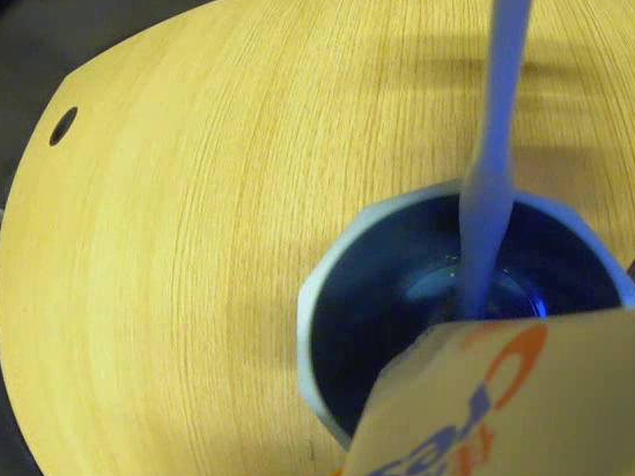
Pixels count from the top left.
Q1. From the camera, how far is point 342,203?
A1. Approximately 0.200 metres.

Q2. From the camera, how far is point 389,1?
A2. Approximately 0.224 metres.

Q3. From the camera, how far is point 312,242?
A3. Approximately 0.201 metres.

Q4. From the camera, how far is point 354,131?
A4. Approximately 0.208 metres.

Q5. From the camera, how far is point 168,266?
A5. Approximately 0.237 metres.

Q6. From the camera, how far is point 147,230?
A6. Approximately 0.250 metres.

